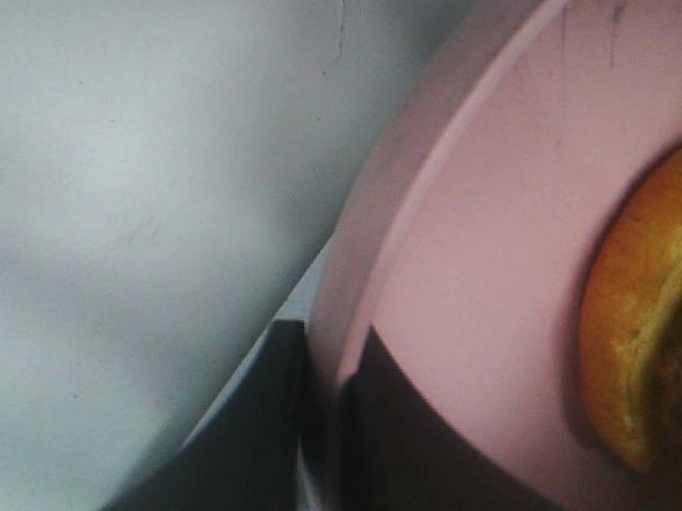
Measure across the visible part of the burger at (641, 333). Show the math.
Actual size ~ 6.6 cm
Endpoints: (641, 181), (641, 471)
Size in the image = 471 - 181 = 290 px
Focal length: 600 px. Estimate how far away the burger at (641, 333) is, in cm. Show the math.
Distance from the camera = focal length * actual size / size in the image = 600 * 6.6 / 290 = 13.7 cm
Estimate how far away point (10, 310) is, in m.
0.193
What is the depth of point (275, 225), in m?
0.237
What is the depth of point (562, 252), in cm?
13.4
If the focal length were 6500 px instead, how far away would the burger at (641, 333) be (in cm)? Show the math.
Distance from the camera = focal length * actual size / size in the image = 6500 * 6.6 / 290 = 147.9 cm
